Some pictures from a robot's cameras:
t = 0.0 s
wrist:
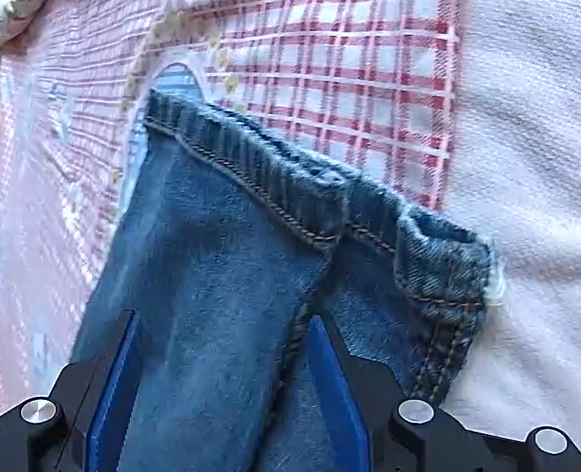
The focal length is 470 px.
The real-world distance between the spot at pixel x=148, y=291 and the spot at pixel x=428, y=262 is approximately 14.3cm.
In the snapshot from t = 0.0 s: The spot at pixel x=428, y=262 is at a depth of 11.2cm.
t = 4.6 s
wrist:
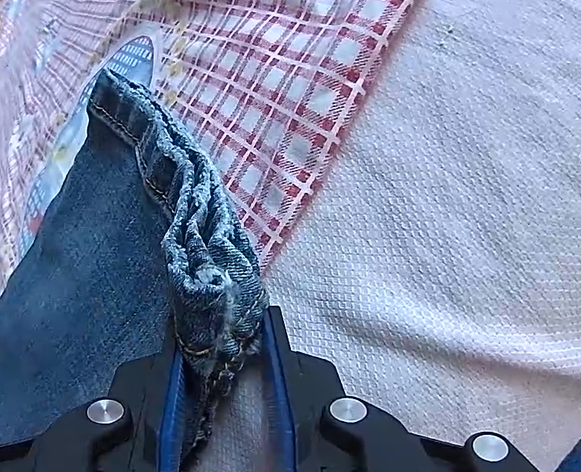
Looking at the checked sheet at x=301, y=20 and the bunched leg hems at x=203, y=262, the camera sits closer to the bunched leg hems.
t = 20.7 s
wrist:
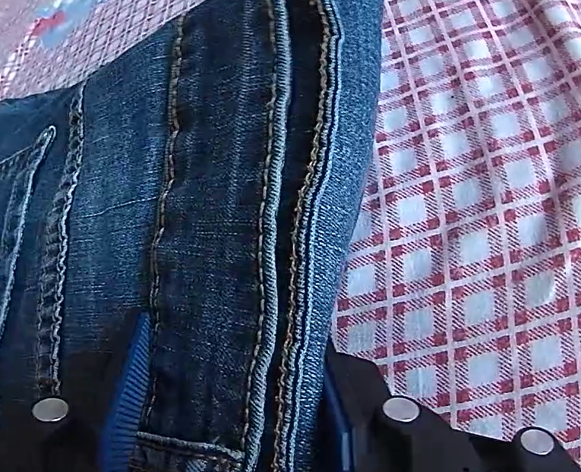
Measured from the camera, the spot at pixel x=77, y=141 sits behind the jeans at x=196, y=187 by 3.2cm.
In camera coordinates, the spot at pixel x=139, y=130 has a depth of 13.6cm.
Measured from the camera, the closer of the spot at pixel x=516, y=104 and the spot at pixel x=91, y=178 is the spot at pixel x=516, y=104.
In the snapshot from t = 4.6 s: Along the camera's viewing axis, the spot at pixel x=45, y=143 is 28.7cm out.
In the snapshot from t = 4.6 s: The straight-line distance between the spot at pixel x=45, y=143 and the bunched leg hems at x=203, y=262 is 23.2cm.
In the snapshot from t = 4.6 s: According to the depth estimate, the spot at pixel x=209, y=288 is 11.2cm from the camera.
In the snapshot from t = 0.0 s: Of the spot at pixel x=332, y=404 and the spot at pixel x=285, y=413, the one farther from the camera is the spot at pixel x=285, y=413.
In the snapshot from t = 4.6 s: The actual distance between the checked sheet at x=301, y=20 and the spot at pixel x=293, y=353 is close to 11.1cm.
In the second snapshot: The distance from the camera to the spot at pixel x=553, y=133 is 9.5cm.
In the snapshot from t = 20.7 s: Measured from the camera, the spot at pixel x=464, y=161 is 12.2cm away.
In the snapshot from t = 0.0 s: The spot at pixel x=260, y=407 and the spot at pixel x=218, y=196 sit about 8.0cm from each other.
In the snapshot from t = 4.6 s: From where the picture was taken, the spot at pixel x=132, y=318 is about 14.6cm away.
